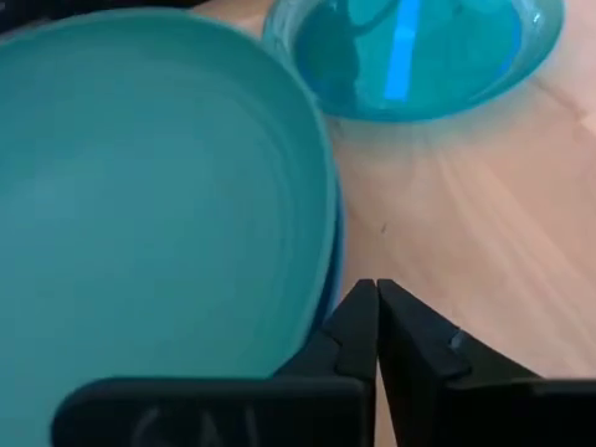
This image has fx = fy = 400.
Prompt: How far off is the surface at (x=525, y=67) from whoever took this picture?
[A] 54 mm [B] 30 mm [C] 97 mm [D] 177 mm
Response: D

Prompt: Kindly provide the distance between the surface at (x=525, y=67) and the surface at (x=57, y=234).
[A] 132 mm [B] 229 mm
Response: B

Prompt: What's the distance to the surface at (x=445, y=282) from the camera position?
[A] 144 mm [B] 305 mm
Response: A

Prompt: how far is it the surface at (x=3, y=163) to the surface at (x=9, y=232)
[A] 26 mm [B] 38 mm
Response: B

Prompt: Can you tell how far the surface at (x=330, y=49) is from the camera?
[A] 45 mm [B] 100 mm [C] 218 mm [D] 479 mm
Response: C

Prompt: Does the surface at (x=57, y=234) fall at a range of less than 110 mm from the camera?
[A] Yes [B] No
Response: B

